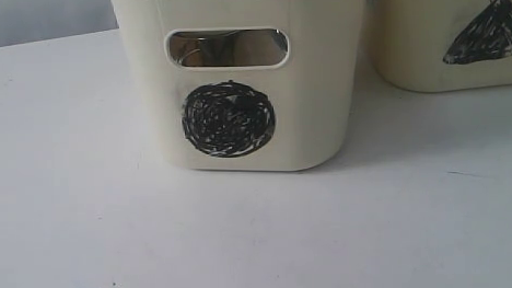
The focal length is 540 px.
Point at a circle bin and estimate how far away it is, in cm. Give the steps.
Location: (231, 123)
Opposite edges: (130, 64), (355, 64)
Apparent span = 355 - 130 = 225 px
Real span ≈ 15.9 cm
Distance from the camera = focal length · real span / apparent span = 540 · 15.9 / 225 = 38.2 cm
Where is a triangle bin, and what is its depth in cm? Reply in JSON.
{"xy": [493, 35], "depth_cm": 45.8}
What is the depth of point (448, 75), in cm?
48.7
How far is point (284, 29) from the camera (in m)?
0.336
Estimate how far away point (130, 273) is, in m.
0.368
